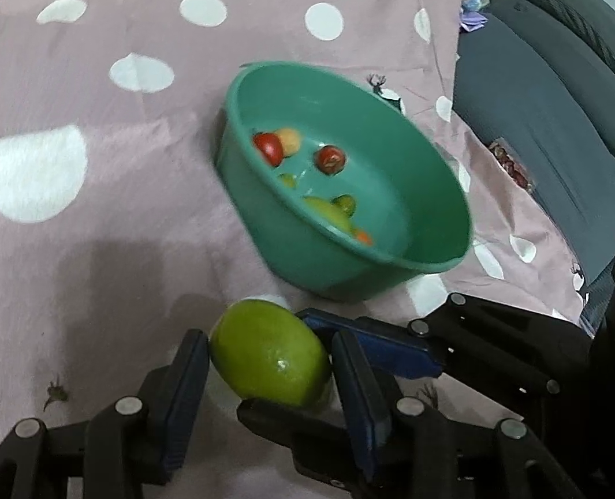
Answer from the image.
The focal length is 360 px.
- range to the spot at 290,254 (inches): 8.1
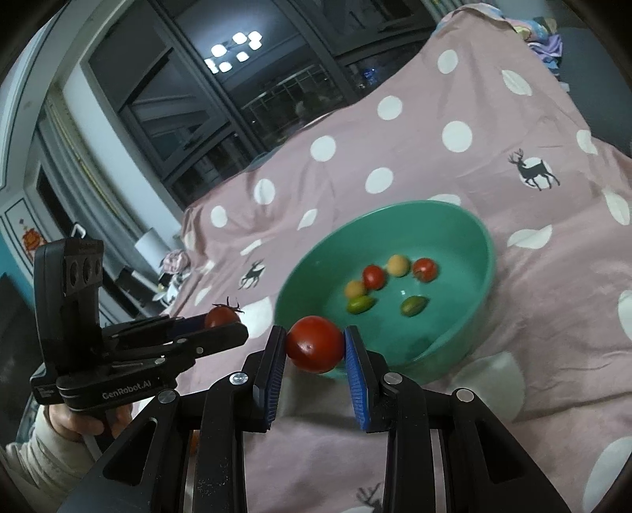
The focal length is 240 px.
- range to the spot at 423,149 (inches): 17.0
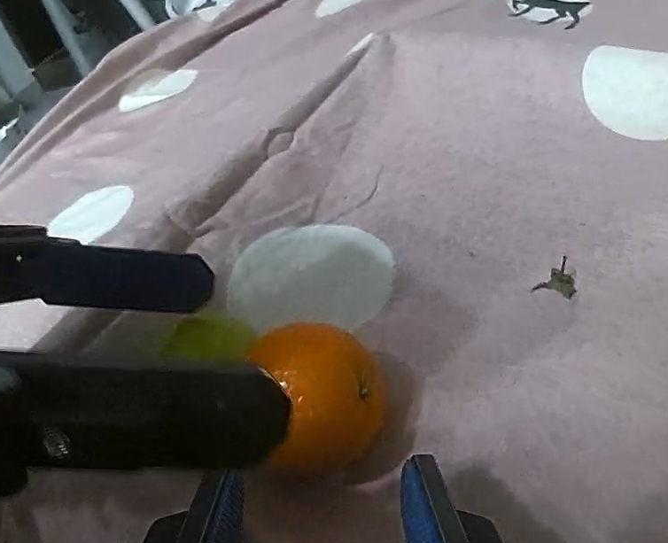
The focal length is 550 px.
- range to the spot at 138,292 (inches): 6.3
